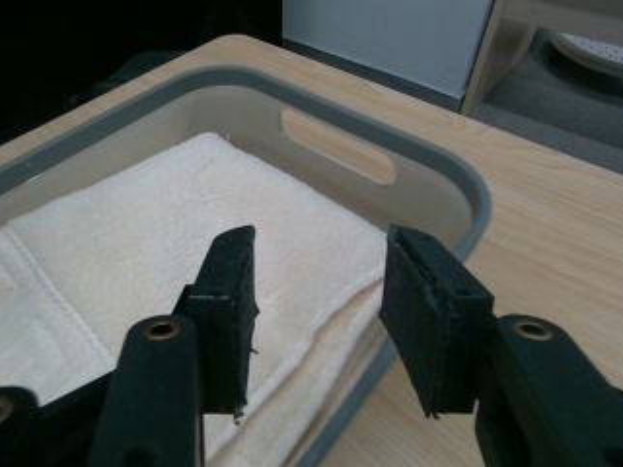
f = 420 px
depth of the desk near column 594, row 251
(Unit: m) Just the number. 0.280
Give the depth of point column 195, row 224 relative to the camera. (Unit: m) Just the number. 0.198
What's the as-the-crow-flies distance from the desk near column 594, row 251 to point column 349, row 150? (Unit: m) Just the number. 0.170
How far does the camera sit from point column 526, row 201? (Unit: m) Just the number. 0.310
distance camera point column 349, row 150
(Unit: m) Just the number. 0.293
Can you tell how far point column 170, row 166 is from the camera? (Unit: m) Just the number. 0.221
